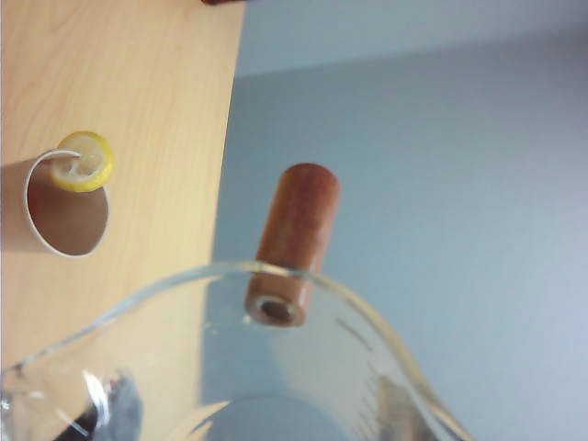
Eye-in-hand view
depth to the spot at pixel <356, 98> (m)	2.1
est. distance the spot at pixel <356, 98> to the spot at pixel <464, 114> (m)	0.5
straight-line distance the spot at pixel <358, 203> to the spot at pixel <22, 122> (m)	1.6
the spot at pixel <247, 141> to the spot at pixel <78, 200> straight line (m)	1.9
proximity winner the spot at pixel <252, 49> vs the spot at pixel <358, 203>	spot at pixel <358, 203>
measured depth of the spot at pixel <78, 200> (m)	0.3
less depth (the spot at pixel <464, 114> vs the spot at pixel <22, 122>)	spot at pixel <22, 122>
